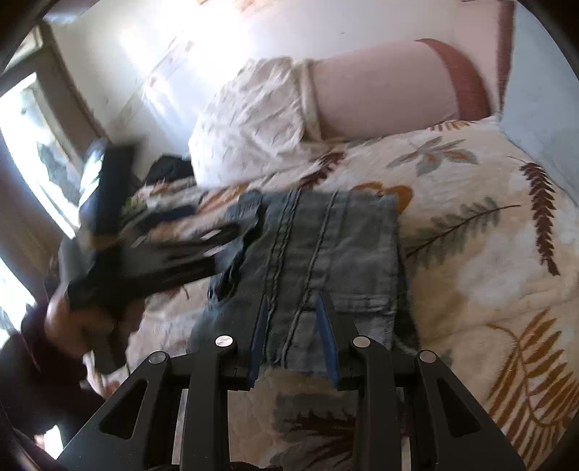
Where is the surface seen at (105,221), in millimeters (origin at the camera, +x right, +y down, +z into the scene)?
(-103, -11, 94)

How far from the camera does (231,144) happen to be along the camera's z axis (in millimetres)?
478

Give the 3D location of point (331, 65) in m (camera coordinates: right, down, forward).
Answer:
(0.110, -0.438, 0.419)

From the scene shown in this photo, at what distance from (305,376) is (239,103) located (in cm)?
58.6

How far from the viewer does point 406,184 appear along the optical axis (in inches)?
10.99

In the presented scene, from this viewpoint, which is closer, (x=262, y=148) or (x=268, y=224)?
(x=268, y=224)

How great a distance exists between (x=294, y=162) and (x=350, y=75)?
259mm

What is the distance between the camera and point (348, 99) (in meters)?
0.415

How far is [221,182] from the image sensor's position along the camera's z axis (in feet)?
1.772

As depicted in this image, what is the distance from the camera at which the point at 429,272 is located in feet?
0.602

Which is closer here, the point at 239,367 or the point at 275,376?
the point at 239,367

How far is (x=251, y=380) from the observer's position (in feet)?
0.219

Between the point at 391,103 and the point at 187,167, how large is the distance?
0.634 meters

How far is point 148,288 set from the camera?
0.396ft

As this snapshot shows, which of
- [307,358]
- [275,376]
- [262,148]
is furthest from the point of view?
[262,148]

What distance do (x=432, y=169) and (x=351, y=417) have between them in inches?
13.17

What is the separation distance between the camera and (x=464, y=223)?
7.56 inches

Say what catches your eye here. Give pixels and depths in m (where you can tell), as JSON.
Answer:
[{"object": "pillow", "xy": [250, 120], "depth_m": 0.455}, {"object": "leaf-print bed cover", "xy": [489, 225]}]
